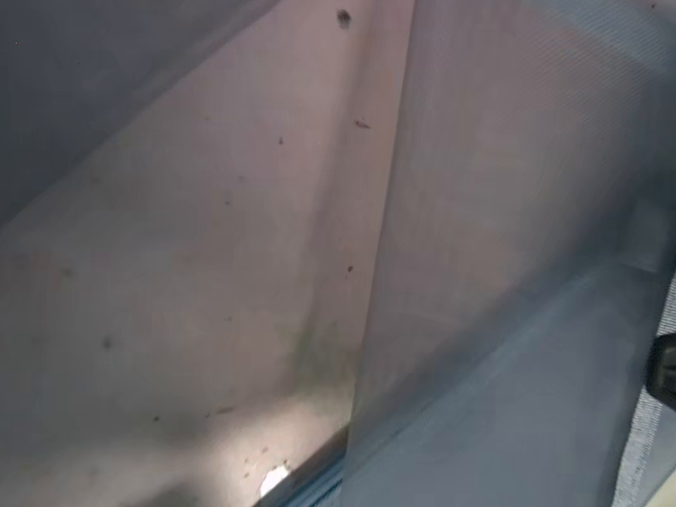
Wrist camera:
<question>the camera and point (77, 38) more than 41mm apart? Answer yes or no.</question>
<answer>Yes</answer>
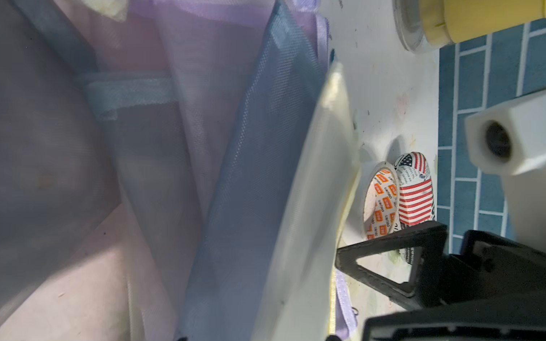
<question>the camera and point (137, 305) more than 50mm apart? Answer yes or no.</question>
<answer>Yes</answer>
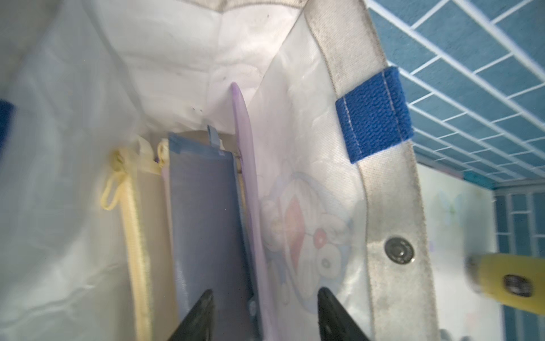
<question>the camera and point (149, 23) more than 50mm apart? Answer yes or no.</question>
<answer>Yes</answer>
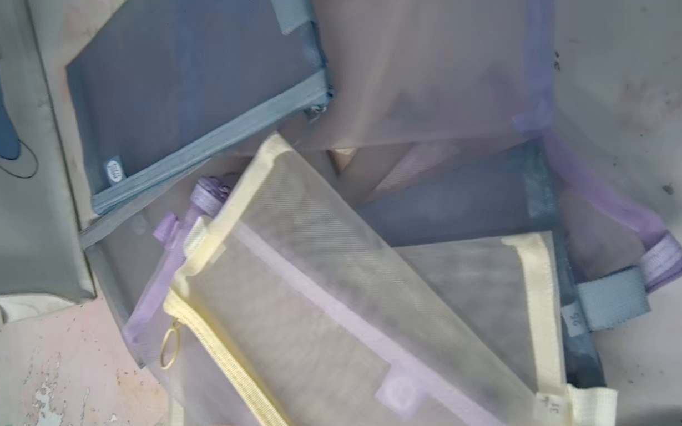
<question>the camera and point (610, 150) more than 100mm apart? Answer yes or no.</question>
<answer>Yes</answer>
